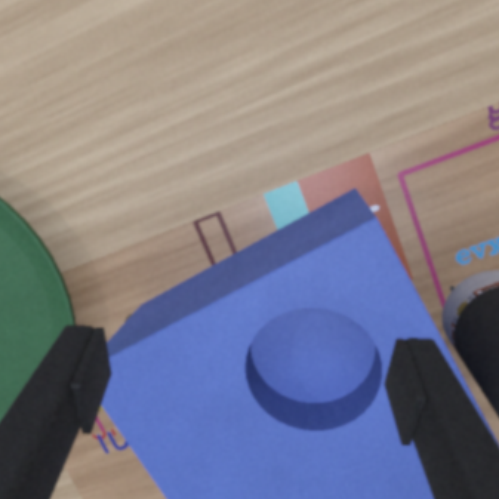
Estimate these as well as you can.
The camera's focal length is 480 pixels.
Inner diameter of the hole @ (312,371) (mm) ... 47
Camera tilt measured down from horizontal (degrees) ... 73
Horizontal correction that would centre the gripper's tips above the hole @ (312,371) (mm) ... 32
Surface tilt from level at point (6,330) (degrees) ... 0
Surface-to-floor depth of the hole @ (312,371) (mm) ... 18
